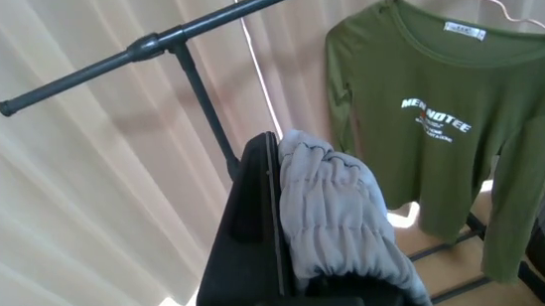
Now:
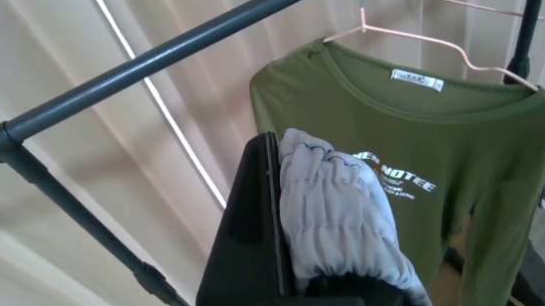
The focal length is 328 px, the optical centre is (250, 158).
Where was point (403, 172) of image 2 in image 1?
[444, 115]
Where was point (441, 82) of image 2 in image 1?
[483, 33]
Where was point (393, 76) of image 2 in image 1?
[445, 27]
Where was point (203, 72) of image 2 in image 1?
[286, 27]
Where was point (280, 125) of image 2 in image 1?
[346, 73]
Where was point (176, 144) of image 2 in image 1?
[257, 85]
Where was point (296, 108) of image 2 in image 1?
[362, 57]
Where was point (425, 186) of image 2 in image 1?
[462, 127]
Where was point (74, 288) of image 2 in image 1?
[156, 200]
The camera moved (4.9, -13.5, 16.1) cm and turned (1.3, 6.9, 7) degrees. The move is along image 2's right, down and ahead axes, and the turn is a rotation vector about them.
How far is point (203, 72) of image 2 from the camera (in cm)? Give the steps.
Match in image 1: (286, 27)
Lens distortion: small
Without the rotation = (286, 27) rotated by (-1.3, -6.9, -7) degrees = (231, 35)
Shift in y = 35 - 72 = -37 px
Pixels from centre = 35 - 158 = -123 px
Depth = (focal length * move down - pixels from centre * move ahead) / shift = (328 * (-13.5) - (-123) * 16.1) / (-37) = (-4428 - (-1980.3)) / (-37) = -2447.7 / (-37) = 66.2 cm
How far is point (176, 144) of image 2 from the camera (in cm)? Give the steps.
Match in image 1: (257, 85)
Lens distortion: small
Without the rotation = (257, 85) rotated by (-1.3, -6.9, -7) degrees = (209, 94)
Shift in y = 94 - 144 = -50 px
Pixels from centre = 94 - 158 = -64 px
Depth = (focal length * move down - pixels from centre * move ahead) / shift = (328 * (-13.5) - (-64) * 16.1) / (-50) = (-4428 - (-1030.4)) / (-50) = -3397.6 / (-50) = 68.0 cm
